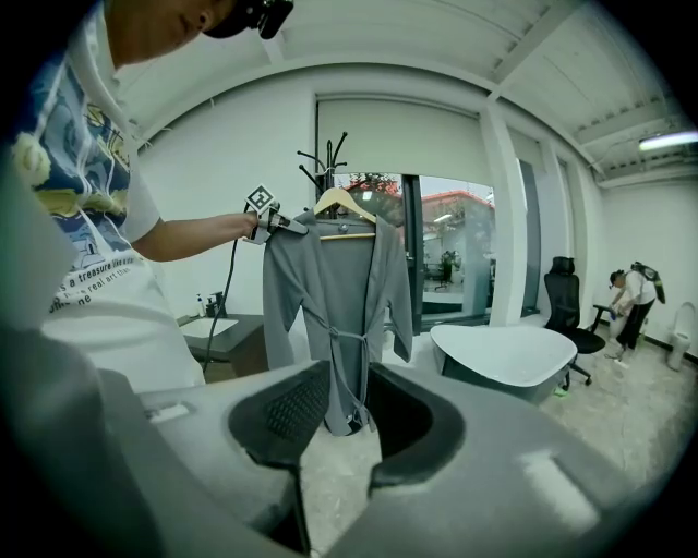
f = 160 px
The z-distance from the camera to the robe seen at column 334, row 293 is 0.525 m.
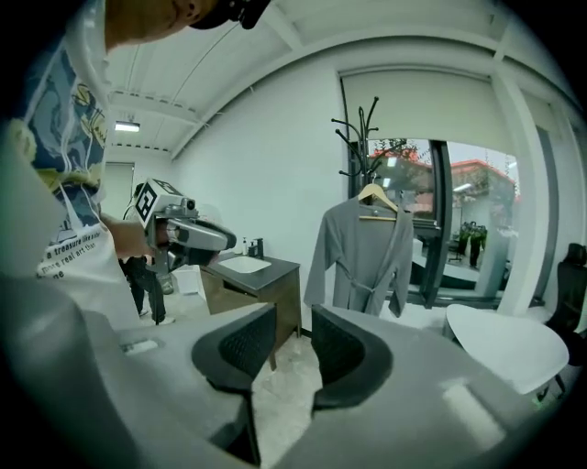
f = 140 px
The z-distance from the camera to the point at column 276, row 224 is 1.163 m.
